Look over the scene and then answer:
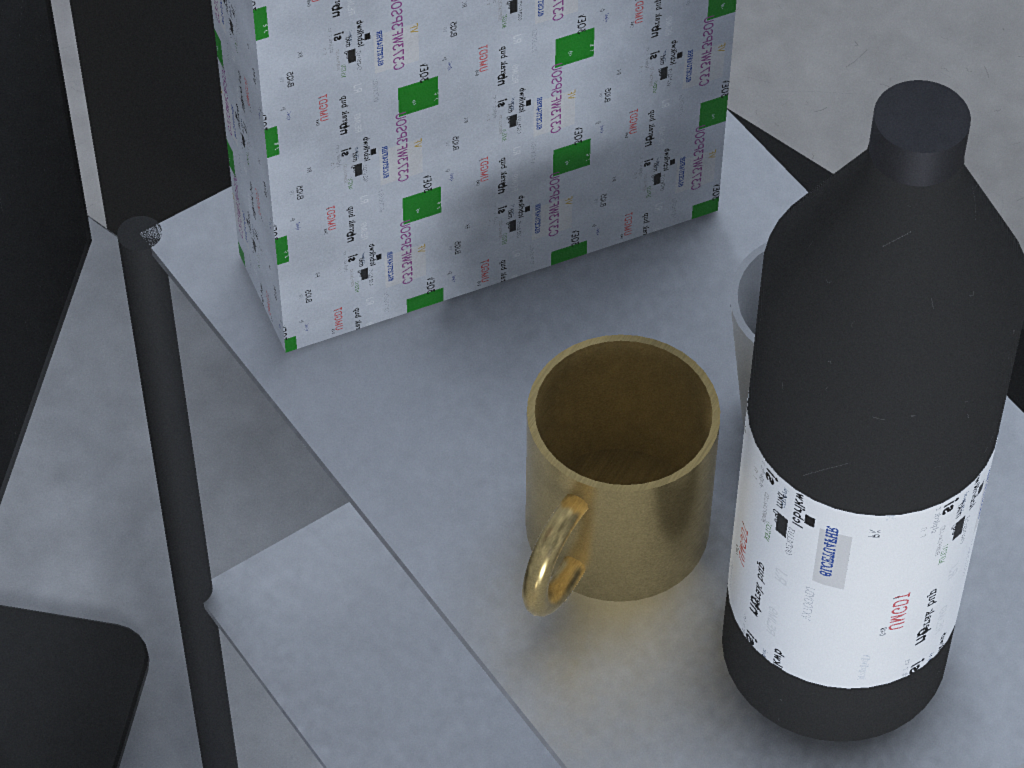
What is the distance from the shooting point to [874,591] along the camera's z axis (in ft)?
3.556

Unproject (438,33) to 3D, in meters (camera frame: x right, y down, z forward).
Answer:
(-0.028, -0.133, 1.162)

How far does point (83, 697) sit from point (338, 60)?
77.3 cm

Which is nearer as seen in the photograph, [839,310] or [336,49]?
[839,310]

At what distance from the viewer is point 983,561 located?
1.219 metres

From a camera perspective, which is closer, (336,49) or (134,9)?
(336,49)

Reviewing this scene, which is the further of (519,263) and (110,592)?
(110,592)

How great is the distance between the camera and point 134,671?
1844 millimetres

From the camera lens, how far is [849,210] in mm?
970

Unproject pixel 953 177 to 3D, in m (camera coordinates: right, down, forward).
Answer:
(0.138, -0.064, 0.953)

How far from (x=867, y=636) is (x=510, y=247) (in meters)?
0.265

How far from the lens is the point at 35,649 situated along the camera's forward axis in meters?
1.853

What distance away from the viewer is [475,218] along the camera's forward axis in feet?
4.133

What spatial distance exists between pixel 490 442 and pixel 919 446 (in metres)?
0.279

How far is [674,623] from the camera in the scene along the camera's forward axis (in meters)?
1.201

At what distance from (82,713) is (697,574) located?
0.706 meters

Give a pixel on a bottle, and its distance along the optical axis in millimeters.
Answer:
(870, 427), 1005 millimeters

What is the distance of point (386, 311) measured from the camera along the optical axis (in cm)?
128.5
